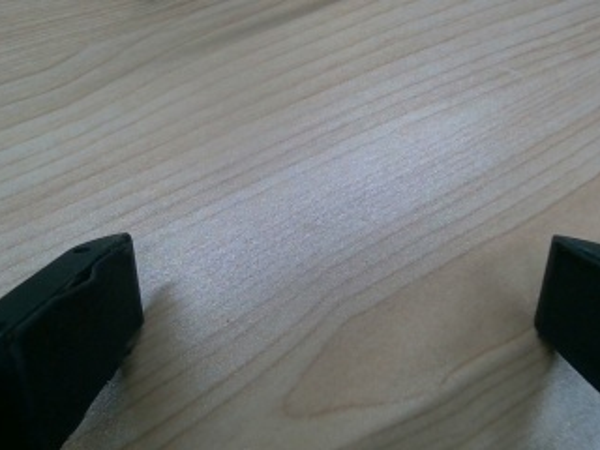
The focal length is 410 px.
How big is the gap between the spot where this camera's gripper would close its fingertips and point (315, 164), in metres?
0.025

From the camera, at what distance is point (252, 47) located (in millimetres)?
136

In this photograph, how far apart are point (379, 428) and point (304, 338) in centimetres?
2.5

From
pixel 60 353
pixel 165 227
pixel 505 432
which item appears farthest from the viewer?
pixel 165 227

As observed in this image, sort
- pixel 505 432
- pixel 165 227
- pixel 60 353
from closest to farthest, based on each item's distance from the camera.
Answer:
pixel 60 353, pixel 505 432, pixel 165 227

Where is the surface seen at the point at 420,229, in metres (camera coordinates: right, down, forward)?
(0.032, 0.001, 0.107)

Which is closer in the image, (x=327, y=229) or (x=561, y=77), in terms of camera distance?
(x=327, y=229)

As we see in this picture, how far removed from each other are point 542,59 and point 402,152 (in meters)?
0.064

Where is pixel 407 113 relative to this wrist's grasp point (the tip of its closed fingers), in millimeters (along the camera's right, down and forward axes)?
(24, -42, 11)

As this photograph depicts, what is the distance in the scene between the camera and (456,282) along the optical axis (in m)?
0.101

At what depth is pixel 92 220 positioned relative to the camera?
10.7cm

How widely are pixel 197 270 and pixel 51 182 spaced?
0.051 m

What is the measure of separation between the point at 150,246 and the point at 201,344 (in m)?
0.029

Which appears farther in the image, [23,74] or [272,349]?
[23,74]

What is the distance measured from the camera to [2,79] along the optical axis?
129mm

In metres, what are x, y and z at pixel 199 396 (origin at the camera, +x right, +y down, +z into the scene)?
(-0.022, 0.038, 0.089)

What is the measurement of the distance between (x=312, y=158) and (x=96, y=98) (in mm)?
71

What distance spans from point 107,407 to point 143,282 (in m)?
0.029

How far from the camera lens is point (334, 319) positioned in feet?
0.317

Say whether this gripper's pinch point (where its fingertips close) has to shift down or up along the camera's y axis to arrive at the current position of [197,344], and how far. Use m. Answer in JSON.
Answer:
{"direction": "down", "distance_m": 0.020}

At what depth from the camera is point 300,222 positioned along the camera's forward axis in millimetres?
108

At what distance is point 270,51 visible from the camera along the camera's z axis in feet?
0.445

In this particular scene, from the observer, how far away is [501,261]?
10.4 centimetres

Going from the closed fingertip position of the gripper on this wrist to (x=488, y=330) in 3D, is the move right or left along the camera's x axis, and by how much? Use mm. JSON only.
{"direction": "right", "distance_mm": 36}

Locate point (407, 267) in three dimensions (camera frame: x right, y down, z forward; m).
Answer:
(0.027, 0.011, 0.103)

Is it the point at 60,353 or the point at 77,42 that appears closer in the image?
the point at 60,353

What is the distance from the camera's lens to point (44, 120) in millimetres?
122
